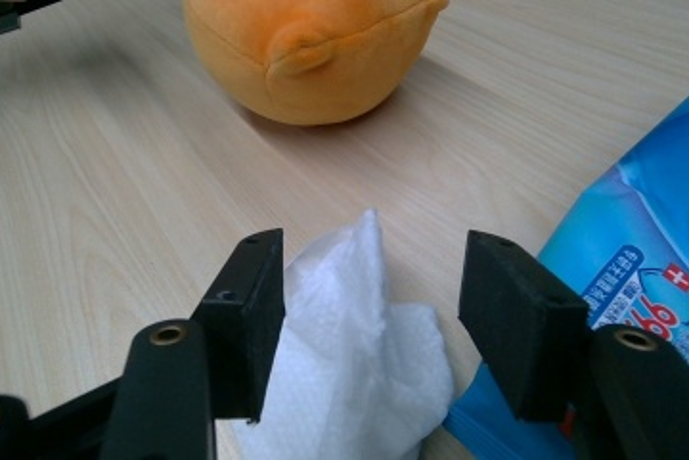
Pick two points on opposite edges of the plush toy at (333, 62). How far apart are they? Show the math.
True size ≈ 11.3 cm
Opposite edges: (203, 62), (412, 62)
Size in the image = 412 - 203 = 209 px
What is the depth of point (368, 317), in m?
0.14
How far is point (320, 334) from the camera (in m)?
0.16
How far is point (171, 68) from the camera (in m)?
0.34
